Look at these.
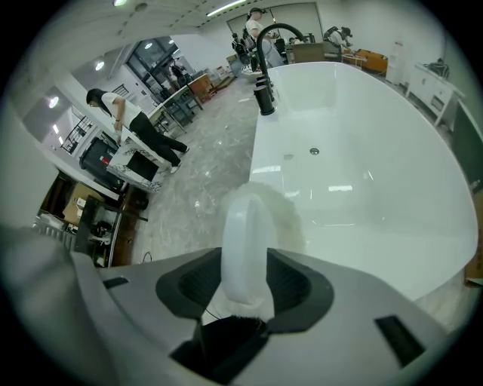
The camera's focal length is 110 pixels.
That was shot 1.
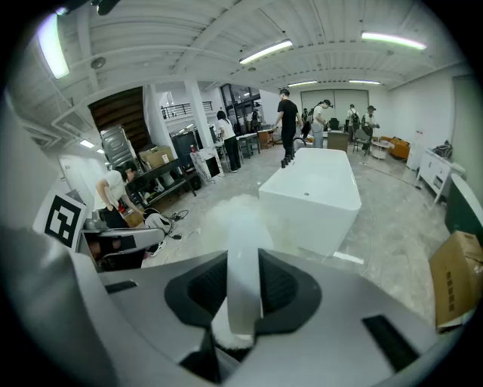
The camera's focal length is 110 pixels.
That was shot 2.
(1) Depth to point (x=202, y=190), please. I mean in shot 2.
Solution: The estimated depth of point (x=202, y=190) from the camera is 246.5 cm.
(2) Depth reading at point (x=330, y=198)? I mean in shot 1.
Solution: The estimated depth of point (x=330, y=198) from the camera is 55.1 cm.
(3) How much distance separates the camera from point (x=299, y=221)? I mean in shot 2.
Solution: Point (x=299, y=221) sits 83.8 cm from the camera.
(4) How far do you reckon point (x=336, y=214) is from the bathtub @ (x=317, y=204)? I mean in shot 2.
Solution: The Euclidean distance from point (x=336, y=214) to the bathtub @ (x=317, y=204) measures 14.4 cm.
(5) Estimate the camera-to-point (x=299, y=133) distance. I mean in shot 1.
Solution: The camera sees point (x=299, y=133) at a depth of 81.6 cm.
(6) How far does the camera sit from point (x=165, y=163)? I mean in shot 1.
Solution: Measured from the camera, point (x=165, y=163) is 159.7 cm away.
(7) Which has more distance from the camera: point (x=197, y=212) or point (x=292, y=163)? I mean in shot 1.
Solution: Measured from the camera, the farther of point (x=292, y=163) and point (x=197, y=212) is point (x=197, y=212).
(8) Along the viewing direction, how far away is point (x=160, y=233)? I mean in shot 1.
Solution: The z-distance from the camera to point (x=160, y=233) is 110.1 cm.
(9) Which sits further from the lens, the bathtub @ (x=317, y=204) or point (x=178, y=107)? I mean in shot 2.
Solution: Checking point (x=178, y=107) against the bathtub @ (x=317, y=204), the farther from the camera turns out to be point (x=178, y=107).
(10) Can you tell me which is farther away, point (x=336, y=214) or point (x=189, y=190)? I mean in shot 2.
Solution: For point (x=336, y=214) versus point (x=189, y=190), the deeper object is point (x=189, y=190).
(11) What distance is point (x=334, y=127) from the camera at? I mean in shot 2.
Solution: The distance between the lens and point (x=334, y=127) is 421.7 cm.
